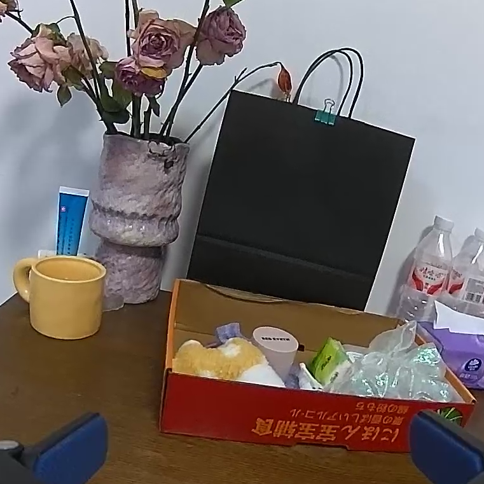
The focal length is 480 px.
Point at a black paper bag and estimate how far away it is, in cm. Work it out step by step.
Pixel: (303, 208)
Endpoints: (207, 182), (389, 230)
Size in pixels = √((389 − 207)² + (230 − 182)²) = 188 px
Real size ≈ 25.5 cm
Distance = focal length × real size / size in pixels = 480 × 25.5 / 188 = 65.1 cm
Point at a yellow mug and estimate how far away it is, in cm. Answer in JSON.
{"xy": [67, 297], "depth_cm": 52.9}
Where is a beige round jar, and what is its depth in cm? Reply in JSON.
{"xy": [277, 345], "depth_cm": 54.9}
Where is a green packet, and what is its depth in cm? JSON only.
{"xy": [329, 358], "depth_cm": 57.6}
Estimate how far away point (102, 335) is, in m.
0.580
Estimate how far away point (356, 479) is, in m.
0.434
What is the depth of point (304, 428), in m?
0.451
